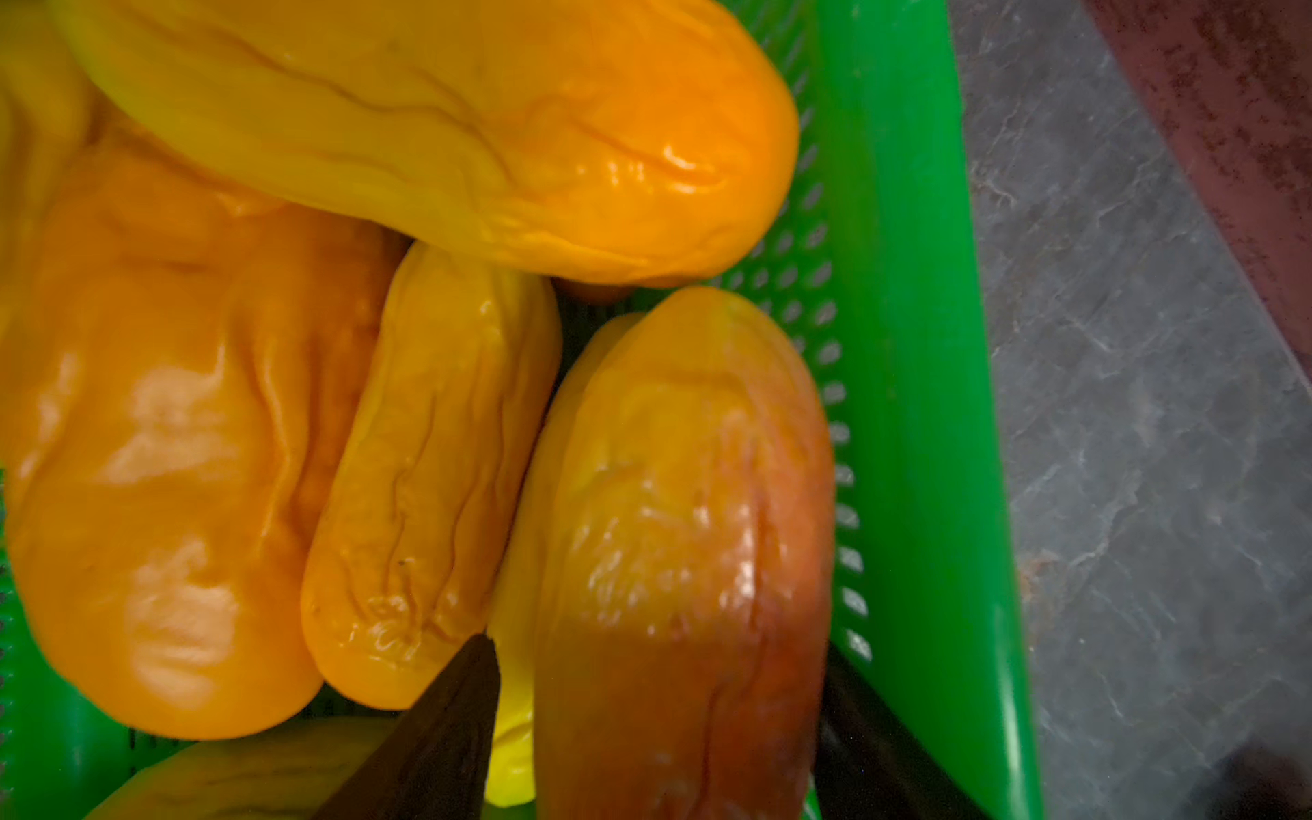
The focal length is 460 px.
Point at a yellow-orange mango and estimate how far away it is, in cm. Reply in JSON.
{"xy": [567, 138], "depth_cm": 7.0}
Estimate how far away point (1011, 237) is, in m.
0.187
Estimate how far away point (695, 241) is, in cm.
7.9
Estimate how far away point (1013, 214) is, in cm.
18.8
